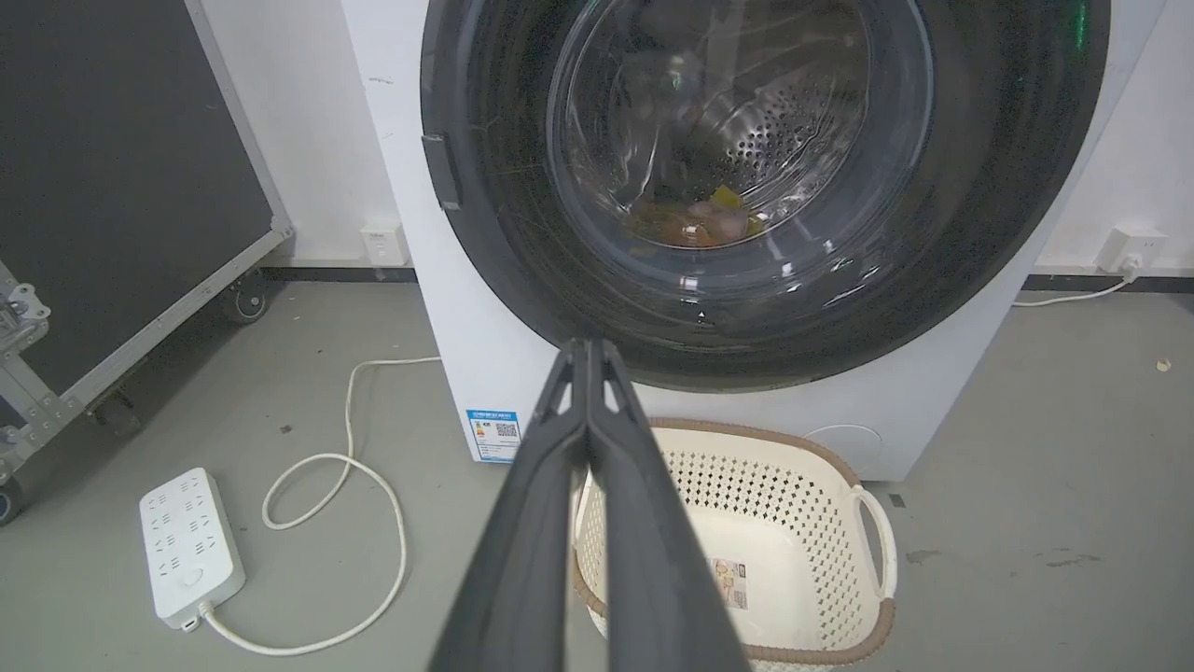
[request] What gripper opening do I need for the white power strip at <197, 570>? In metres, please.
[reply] Around 0.114 metres across.
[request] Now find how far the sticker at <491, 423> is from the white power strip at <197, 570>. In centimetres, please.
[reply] About 42.2 centimetres.
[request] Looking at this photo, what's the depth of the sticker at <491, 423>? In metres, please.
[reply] 0.618 metres or so.
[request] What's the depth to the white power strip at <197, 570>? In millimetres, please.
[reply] Roughly 564 millimetres.
